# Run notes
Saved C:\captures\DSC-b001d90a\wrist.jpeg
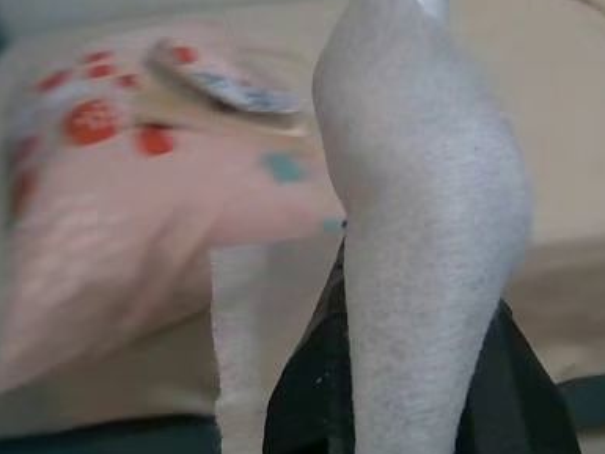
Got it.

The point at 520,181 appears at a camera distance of 6.8 centimeters.
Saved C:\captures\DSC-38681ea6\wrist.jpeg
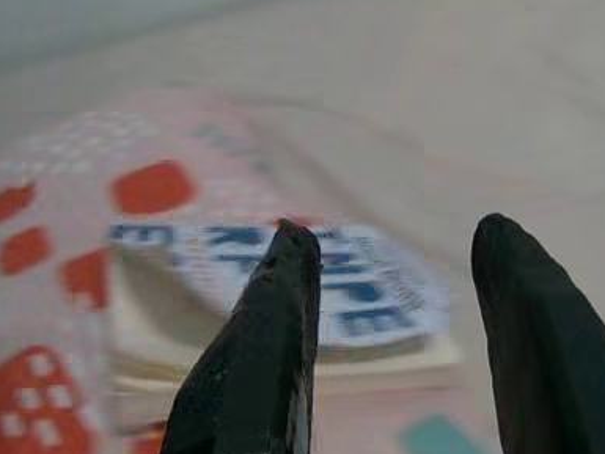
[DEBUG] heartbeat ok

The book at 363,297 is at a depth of 38.9 centimeters.
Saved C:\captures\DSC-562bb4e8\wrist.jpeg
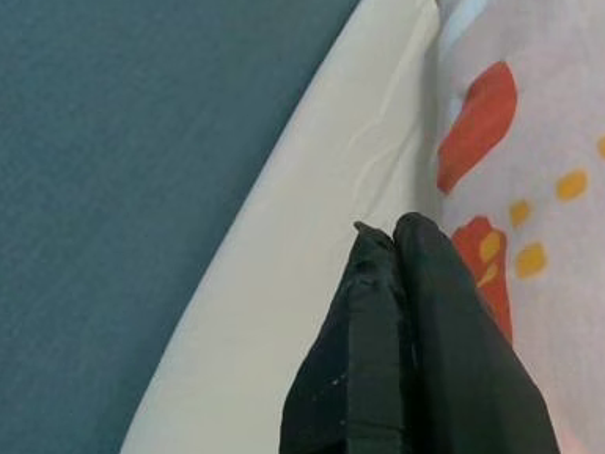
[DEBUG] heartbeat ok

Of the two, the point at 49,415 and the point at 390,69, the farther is the point at 390,69.
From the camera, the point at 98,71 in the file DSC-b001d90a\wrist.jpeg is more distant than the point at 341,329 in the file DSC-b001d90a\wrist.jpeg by 78.4 centimeters.
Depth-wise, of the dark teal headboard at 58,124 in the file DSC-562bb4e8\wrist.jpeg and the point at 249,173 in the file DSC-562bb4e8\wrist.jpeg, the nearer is the dark teal headboard at 58,124 in the file DSC-562bb4e8\wrist.jpeg.
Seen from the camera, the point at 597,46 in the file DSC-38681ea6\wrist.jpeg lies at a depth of 77.9 centimeters.
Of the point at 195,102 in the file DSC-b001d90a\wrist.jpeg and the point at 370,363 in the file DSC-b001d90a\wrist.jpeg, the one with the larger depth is the point at 195,102 in the file DSC-b001d90a\wrist.jpeg.
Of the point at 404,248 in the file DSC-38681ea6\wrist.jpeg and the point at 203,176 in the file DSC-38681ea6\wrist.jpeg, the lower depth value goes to the point at 203,176 in the file DSC-38681ea6\wrist.jpeg.
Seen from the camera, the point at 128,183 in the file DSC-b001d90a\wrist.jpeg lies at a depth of 66.6 centimeters.
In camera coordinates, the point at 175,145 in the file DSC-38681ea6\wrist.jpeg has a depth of 53.4 centimeters.
